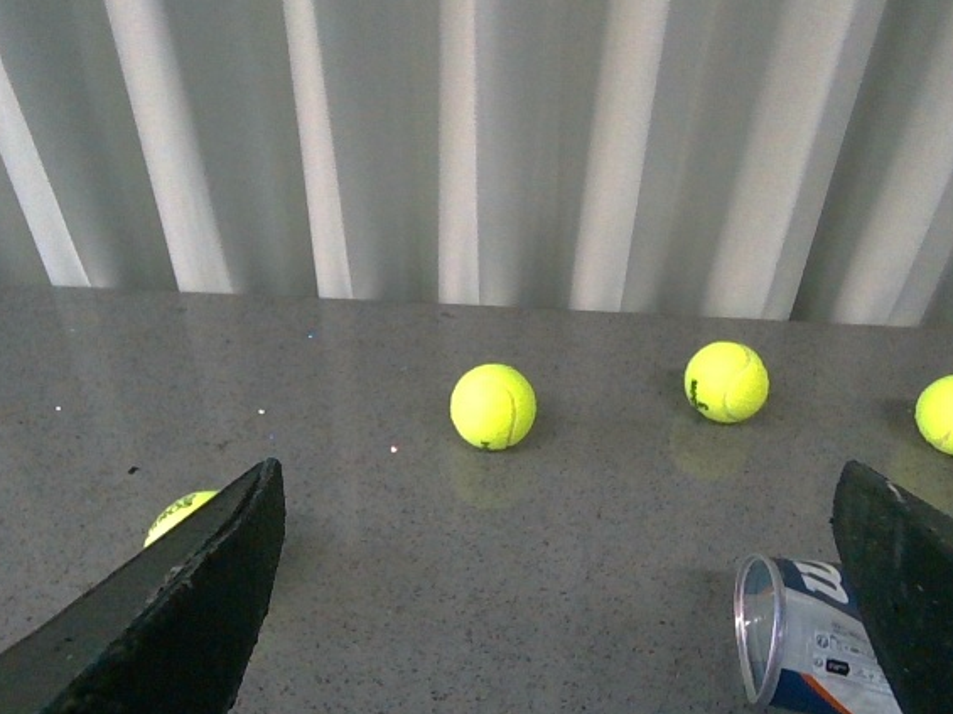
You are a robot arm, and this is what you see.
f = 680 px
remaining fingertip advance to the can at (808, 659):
13 cm.
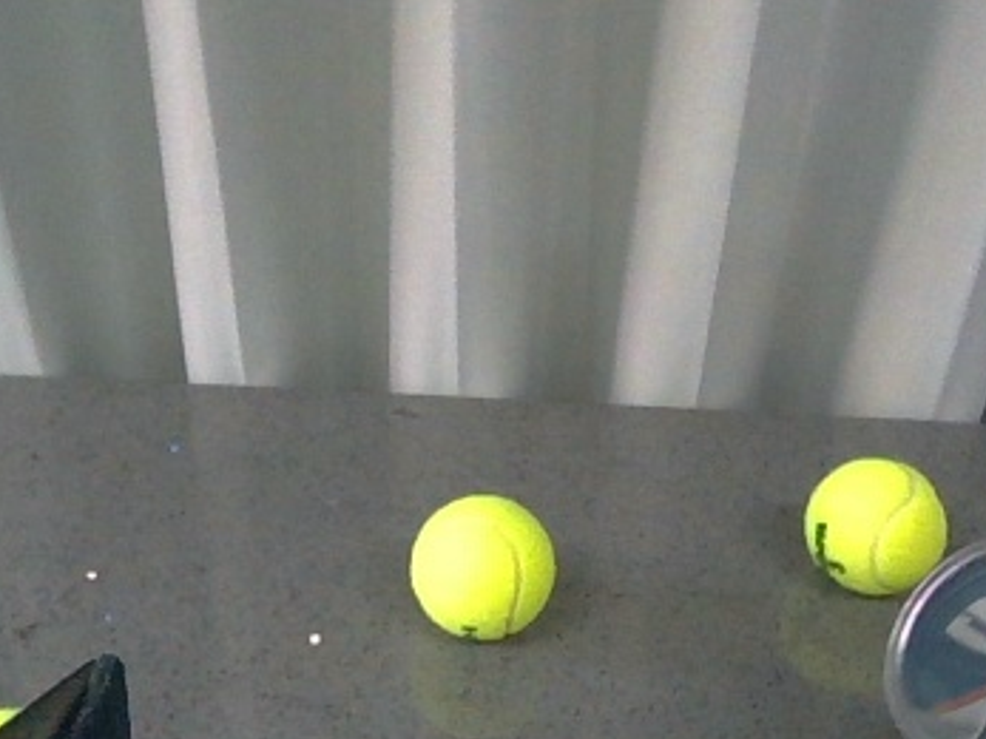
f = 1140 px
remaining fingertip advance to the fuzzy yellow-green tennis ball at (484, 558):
34 cm.
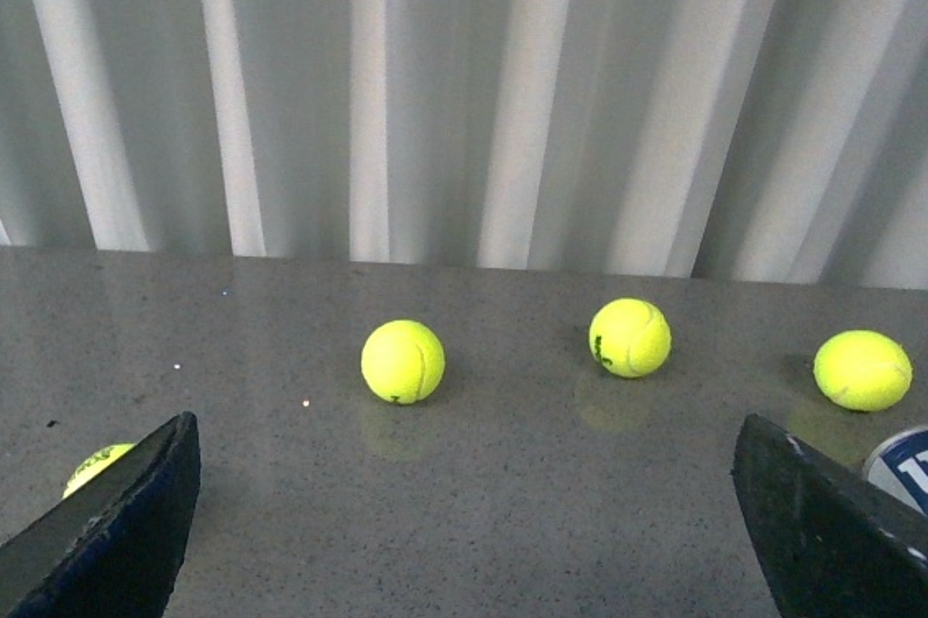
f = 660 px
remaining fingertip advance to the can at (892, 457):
19 cm.
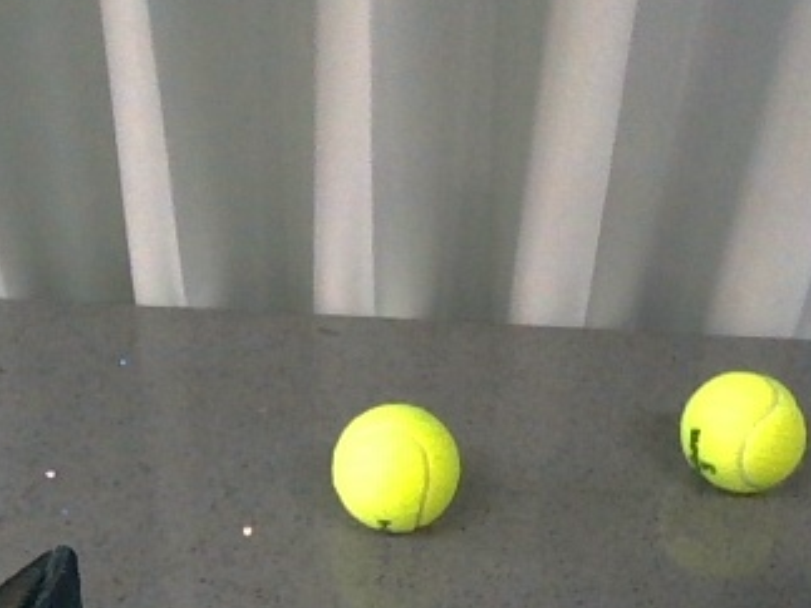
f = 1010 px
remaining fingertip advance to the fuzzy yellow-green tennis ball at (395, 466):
34 cm.
